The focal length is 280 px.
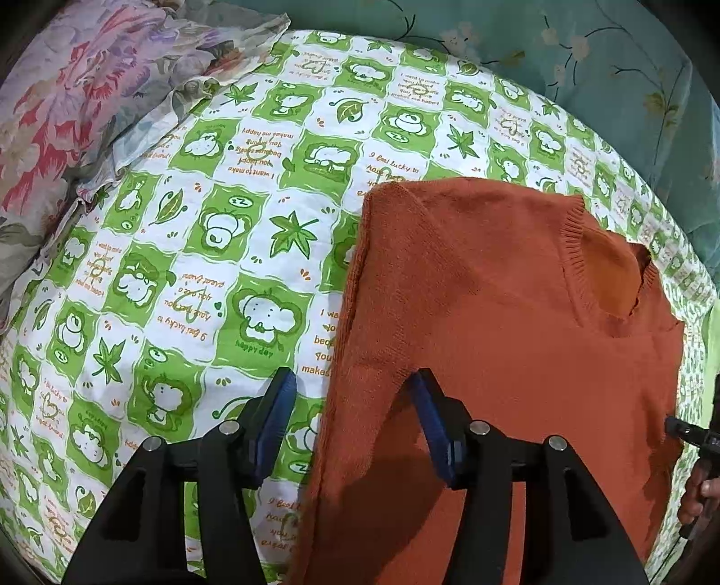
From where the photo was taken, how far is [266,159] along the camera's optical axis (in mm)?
143

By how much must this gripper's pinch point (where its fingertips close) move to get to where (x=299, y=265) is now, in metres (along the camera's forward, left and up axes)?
(0.003, 0.027, 0.053)

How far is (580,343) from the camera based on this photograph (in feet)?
0.467

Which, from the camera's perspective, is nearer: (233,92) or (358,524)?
(358,524)

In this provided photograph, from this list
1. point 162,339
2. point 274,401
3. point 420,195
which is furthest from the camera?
point 420,195

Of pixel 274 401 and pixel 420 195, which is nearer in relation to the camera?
pixel 274 401

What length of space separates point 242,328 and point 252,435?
0.200 ft

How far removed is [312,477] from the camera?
0.102 meters

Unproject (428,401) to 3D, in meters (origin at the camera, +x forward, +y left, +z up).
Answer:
(0.091, -0.026, -0.034)

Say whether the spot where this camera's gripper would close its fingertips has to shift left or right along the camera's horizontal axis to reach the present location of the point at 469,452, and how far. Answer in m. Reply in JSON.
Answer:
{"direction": "right", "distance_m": 0.032}

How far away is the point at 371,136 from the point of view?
0.151m

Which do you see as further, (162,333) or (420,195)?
(420,195)

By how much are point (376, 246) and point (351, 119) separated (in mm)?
100

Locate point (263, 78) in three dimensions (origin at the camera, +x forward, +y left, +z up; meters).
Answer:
(0.150, 0.068, 0.169)

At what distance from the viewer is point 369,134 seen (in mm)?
151

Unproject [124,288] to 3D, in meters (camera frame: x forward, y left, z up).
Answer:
(0.116, 0.128, 0.008)

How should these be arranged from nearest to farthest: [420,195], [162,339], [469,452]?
[469,452] < [162,339] < [420,195]

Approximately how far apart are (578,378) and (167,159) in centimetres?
31.0

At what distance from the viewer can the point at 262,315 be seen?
12.6cm

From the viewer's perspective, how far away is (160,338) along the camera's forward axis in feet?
0.372

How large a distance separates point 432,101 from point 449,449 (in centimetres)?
21.3

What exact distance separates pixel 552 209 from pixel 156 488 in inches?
9.52

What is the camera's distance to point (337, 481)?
10.1 centimetres

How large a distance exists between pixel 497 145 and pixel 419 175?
0.079 m

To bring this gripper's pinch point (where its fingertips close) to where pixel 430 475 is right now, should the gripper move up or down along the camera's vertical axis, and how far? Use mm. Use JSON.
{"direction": "down", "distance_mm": 44}

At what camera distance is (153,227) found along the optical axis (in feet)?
0.422

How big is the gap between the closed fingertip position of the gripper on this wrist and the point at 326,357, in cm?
1.6
